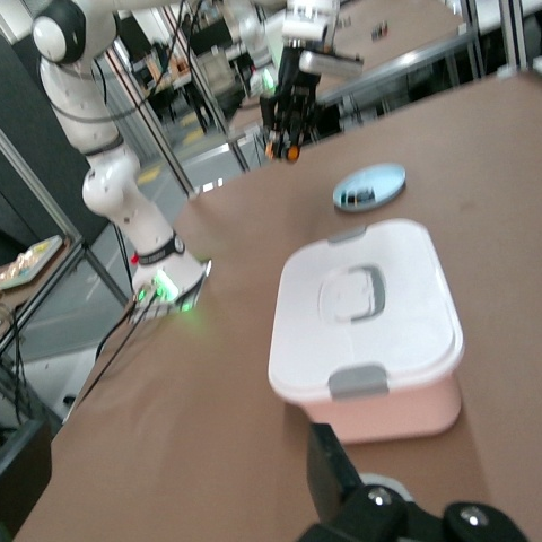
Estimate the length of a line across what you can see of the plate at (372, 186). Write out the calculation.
Physical span: about 18.2 cm
Edge pixels: (333, 200), (405, 176)
Span in the image = sqrt((405 - 333)^2 + (200 - 176)^2) = 76 px
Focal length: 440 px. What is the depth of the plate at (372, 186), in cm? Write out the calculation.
Depth = focal length * physical span / span in the image = 440 * 18.2 / 76 = 105.4 cm
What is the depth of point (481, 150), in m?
1.030
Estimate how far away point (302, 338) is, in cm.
59.3
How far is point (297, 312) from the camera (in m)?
0.640
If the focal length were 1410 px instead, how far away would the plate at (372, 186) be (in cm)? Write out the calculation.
Depth = focal length * physical span / span in the image = 1410 * 18.2 / 76 = 337.7 cm
